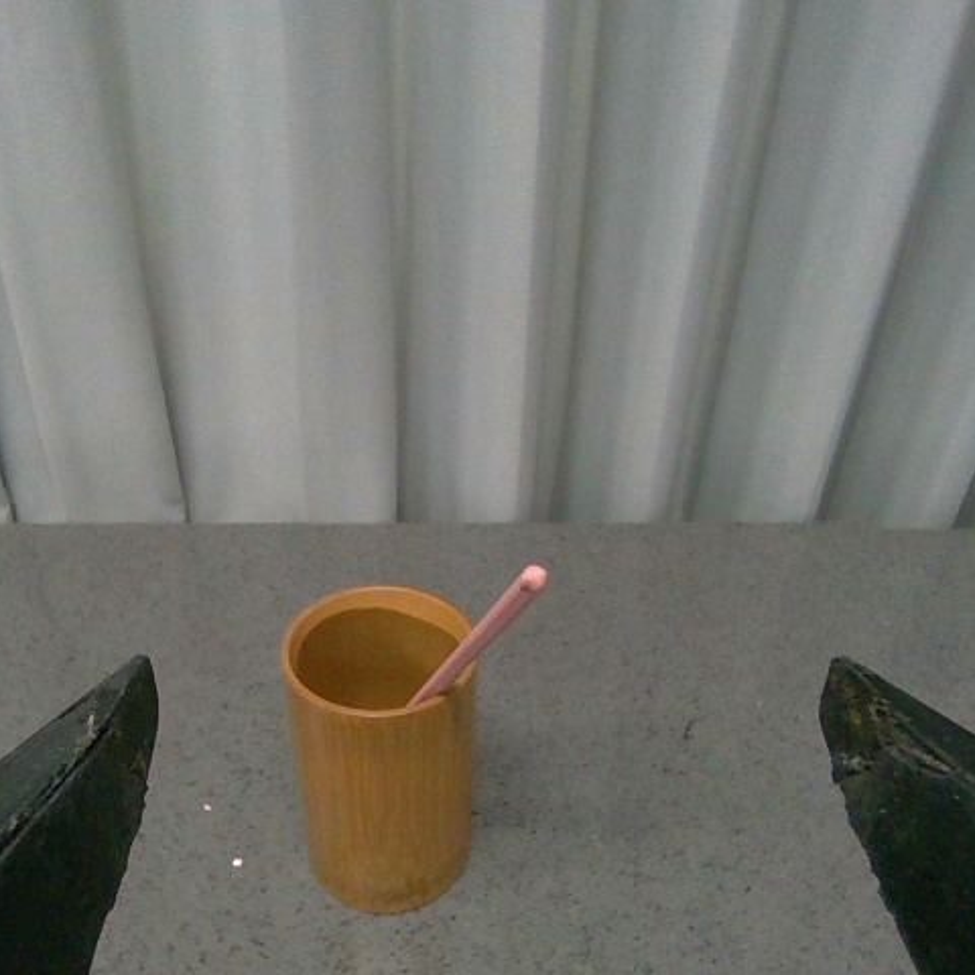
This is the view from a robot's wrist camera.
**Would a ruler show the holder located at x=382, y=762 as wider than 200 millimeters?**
no

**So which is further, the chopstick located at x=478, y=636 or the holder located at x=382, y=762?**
the holder

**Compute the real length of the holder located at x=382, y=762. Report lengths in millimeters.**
149 millimeters

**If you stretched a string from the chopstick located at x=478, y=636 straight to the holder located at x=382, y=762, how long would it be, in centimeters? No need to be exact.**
8 centimeters

